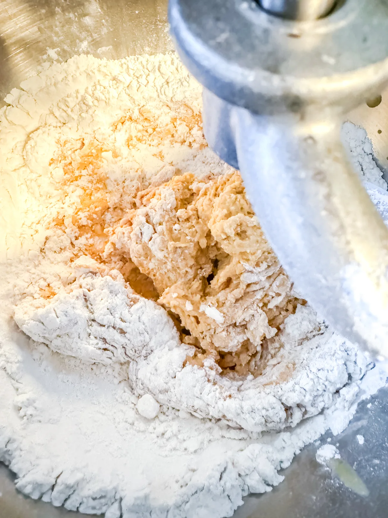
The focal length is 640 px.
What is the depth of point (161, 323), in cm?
30.7
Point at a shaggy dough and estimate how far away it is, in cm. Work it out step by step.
Location: (208, 266)
Opposite edges: (160, 185), (256, 372)
Size in the image = √((256 − 160)² + (372 − 185)²) = 210 px
Physical size ≈ 10.0 cm
Depth = focal length × physical size ÷ size in the image = 640 × 10.0 ÷ 210 = 30.5 cm
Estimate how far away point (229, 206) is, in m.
0.279
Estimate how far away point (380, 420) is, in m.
0.274
